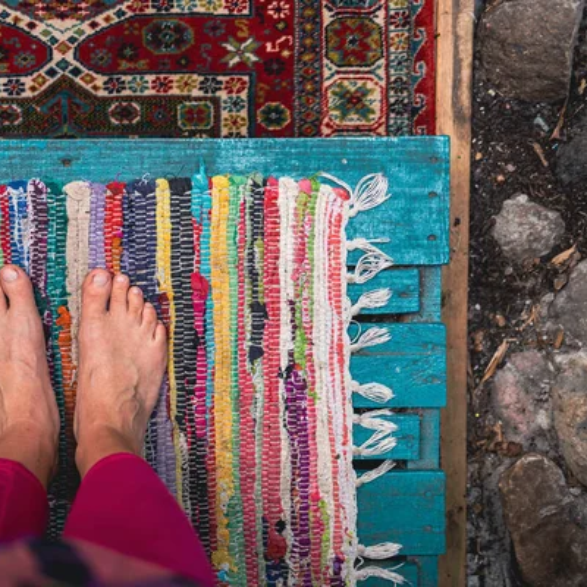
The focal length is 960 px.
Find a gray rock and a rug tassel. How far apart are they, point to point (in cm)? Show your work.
Gray rock: pixel (524, 398), depth ≈ 110.2 cm
Rug tassel: pixel (380, 574), depth ≈ 101.8 cm
Difference in the image plane ≈ 25.4 cm
Depth difference = 110.2 - 101.8 = 8.4 cm
Total distance = √(difference in the image plane² + depth difference²) = √(25.4² + 8.4²) = 26.8 cm
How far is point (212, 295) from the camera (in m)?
0.98
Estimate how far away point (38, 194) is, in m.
0.97
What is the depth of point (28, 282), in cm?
97.6
